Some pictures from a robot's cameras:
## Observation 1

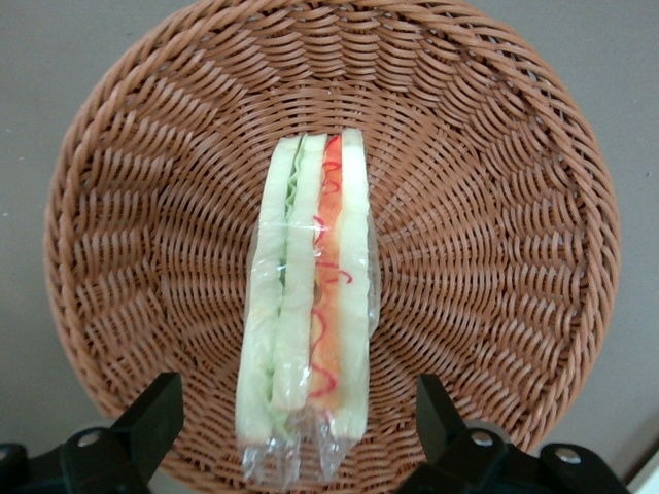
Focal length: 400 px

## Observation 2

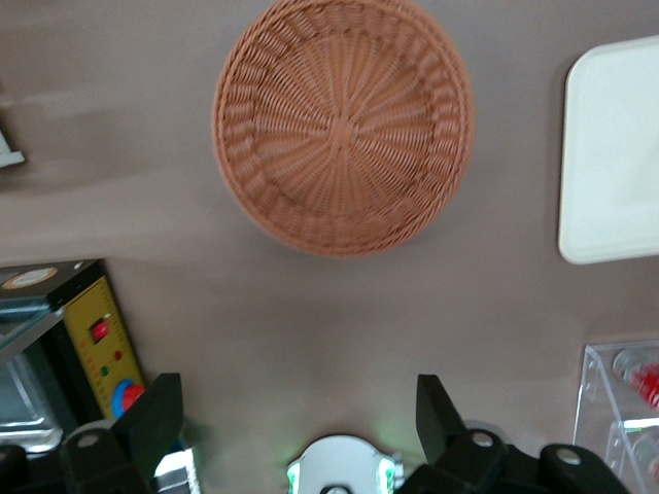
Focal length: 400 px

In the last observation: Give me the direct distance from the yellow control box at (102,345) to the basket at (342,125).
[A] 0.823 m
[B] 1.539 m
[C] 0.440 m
[C]
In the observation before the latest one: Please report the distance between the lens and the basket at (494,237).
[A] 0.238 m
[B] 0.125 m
[A]
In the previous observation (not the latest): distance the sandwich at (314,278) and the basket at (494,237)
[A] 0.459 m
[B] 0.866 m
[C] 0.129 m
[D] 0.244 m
[C]
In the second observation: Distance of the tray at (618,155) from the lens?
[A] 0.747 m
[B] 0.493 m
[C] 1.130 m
[B]
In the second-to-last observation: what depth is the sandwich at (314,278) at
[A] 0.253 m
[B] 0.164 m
[B]
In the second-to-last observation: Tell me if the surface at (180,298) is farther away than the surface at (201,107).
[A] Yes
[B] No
[A]
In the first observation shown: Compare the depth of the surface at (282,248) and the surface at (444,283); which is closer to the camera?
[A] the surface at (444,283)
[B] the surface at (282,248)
[B]
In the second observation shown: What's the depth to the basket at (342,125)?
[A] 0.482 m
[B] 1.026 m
[A]
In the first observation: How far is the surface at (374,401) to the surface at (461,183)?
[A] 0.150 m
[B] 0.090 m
[A]
